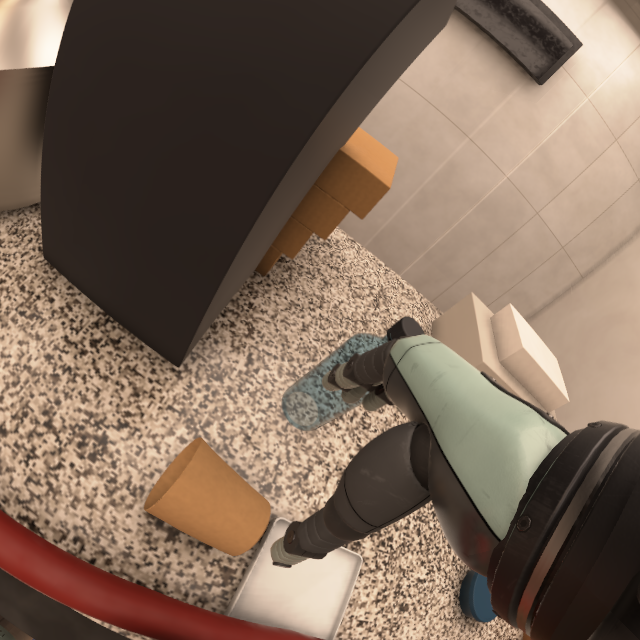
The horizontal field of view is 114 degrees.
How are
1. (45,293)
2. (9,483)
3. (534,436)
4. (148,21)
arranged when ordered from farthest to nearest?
(45,293) > (9,483) > (148,21) > (534,436)

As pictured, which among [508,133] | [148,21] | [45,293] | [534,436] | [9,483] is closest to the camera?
[534,436]

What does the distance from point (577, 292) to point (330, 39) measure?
2240mm

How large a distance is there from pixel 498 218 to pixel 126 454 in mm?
1964

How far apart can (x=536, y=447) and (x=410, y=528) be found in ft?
1.43

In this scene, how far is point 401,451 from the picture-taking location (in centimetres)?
8.9

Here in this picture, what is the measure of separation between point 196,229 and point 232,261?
0.118 feet

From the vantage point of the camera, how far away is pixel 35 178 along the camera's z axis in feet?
0.93

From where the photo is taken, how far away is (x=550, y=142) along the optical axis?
122.5 cm

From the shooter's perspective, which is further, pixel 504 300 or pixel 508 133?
pixel 504 300

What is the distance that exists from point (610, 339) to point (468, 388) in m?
1.90

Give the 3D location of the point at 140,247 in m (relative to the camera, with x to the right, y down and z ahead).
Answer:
(-0.154, -0.062, 0.240)

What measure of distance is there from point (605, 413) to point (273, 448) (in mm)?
1608

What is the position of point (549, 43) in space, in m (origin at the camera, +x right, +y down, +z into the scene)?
(1.099, -1.324, 0.832)

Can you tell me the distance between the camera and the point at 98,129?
17.5cm

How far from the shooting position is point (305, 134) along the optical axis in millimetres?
155

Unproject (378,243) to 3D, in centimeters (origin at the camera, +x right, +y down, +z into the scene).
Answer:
(36.6, -47.8, 194.4)

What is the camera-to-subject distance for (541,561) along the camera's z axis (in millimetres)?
38

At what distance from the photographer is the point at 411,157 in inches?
60.98

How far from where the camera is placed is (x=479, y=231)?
66.71 inches

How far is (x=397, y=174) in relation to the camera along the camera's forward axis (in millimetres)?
1634

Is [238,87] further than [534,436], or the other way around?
[238,87]

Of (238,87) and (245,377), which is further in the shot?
(245,377)
